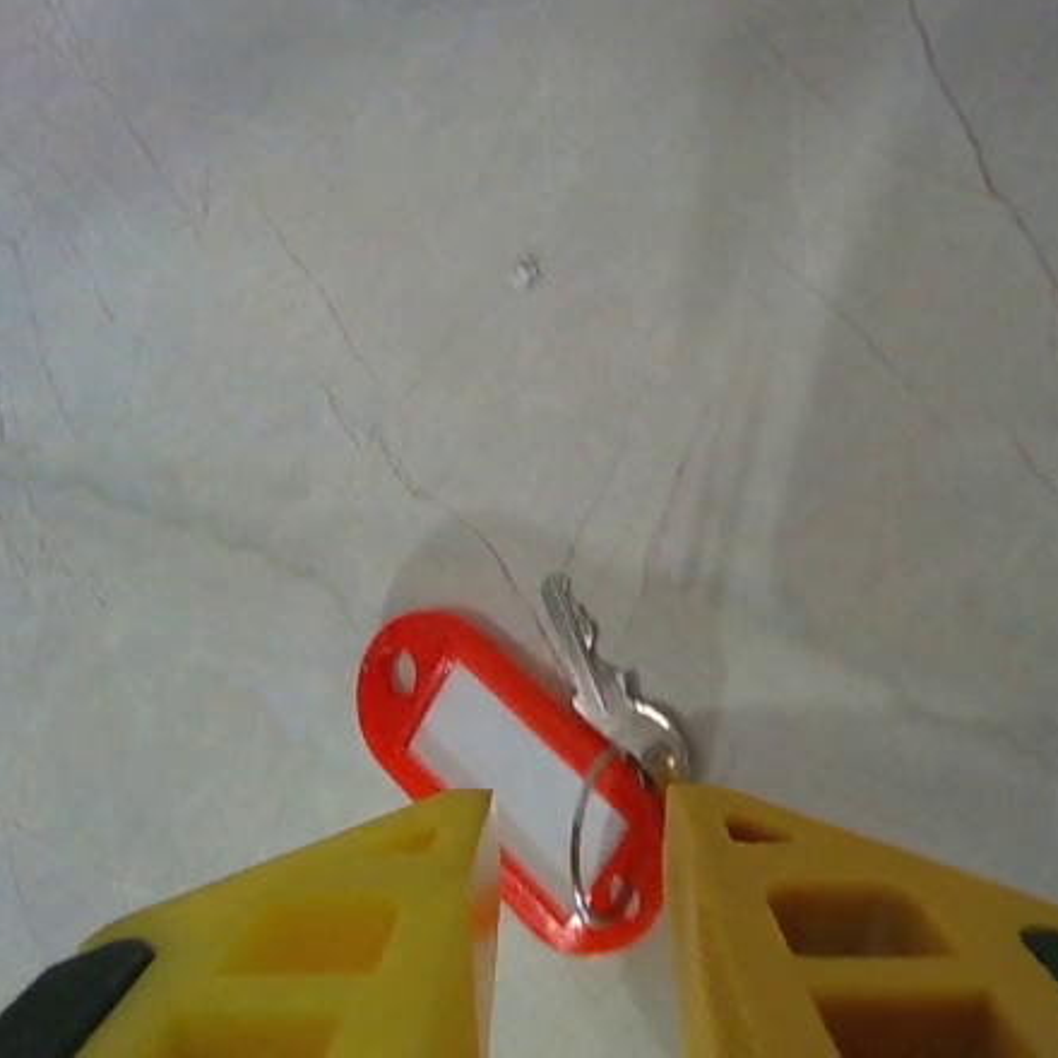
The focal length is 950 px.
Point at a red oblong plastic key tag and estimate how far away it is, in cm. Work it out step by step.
Position in the image: (455, 715)
Edges: (382, 629), (651, 924)
Size in pixels = √((651 − 382)² + (924 − 629)²) = 399 px
Real size ≈ 4.8 cm
Depth = focal length × real size / size in pixels = 950 × 4.8 / 399 = 11.4 cm
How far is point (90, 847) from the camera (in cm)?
14.5
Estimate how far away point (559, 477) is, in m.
0.12
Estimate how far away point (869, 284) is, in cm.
10.2
